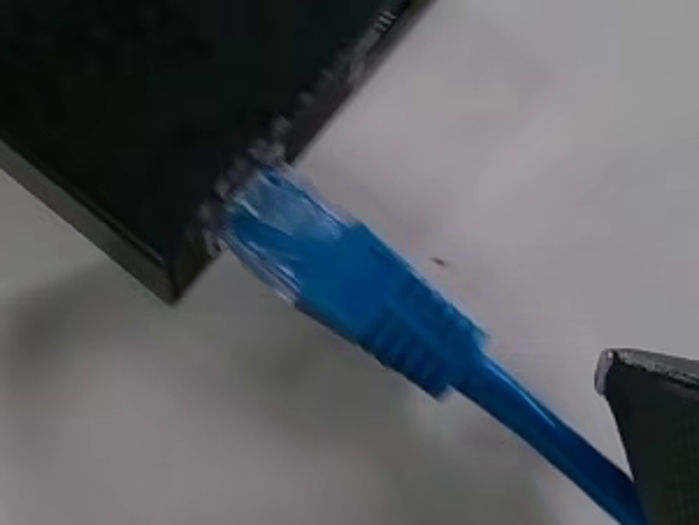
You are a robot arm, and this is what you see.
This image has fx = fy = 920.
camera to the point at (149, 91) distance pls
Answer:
Approximately 0.101 metres.
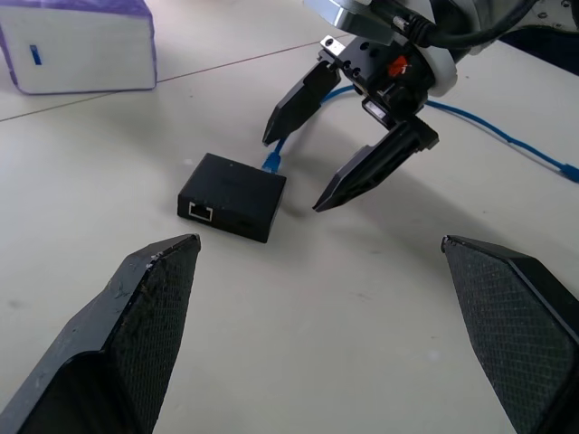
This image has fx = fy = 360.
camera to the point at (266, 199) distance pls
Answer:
Approximately 0.212 metres.
